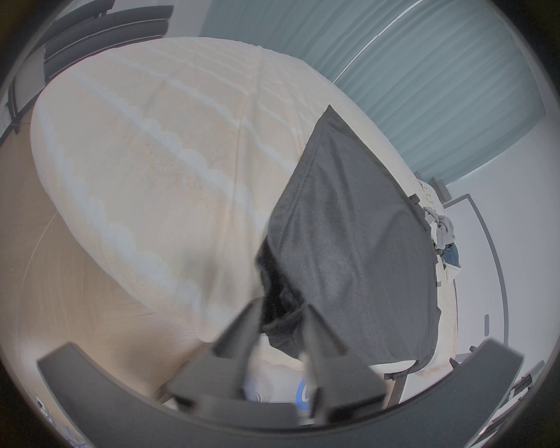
Between pixel 380,123 and pixel 358,226, the one lying at greater depth is pixel 380,123.
The estimated depth of pixel 407,144 from the camera is 1.158 m.
Comparing pixel 375,104 and pixel 173,164, the smaller distance from the camera belongs to pixel 173,164.
The estimated depth of pixel 235,255 from the camera is 0.096 m.
Straight-line distance, pixel 407,144 to pixel 235,255: 1.942 m.
Relative to the camera, pixel 173,299 sits at a depth of 0.073 m.
A string stretched from pixel 375,104 to pixel 380,123 would measure 0.190 m.
